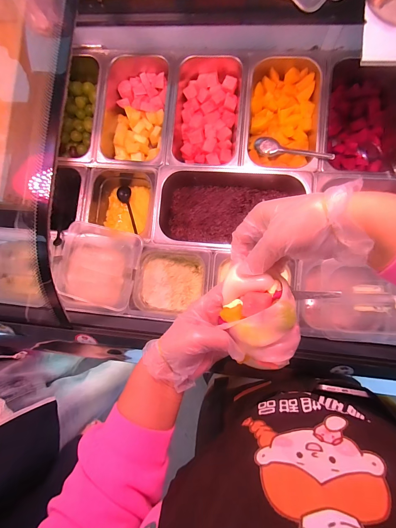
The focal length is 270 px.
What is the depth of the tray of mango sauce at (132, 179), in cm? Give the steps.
Edges: (85, 199), (154, 199)
Real span ≈ 16.2 cm
Span in pixels = 154 − 85 = 69 px
Depth = focal length × real span ÷ span in pixels = 270 × 16.2 ÷ 69 = 63.4 cm
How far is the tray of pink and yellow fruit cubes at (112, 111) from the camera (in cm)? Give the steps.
Edges: (165, 59), (100, 153)
Real span ≈ 27.0 cm
Span in pixels = √((165 − 100)² + (153 − 59)²) = 114 px
Depth = focal length × real span ÷ span in pixels = 270 × 27.0 ÷ 114 = 63.9 cm
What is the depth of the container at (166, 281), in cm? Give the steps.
Edges: (133, 282), (208, 282)
Real span ≈ 17.2 cm
Span in pixels = 208 − 133 = 75 px
Depth = focal length × real span ÷ span in pixels = 270 × 17.2 ÷ 75 = 61.9 cm
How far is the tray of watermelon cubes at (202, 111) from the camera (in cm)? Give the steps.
Edges: (211, 57), (202, 164)
Real span ≈ 24.6 cm
Span in pixels = √((211 − 202)² + (164 − 57)²) = 107 px
Depth = focal length × real span ÷ span in pixels = 270 × 24.6 ÷ 107 = 62.1 cm
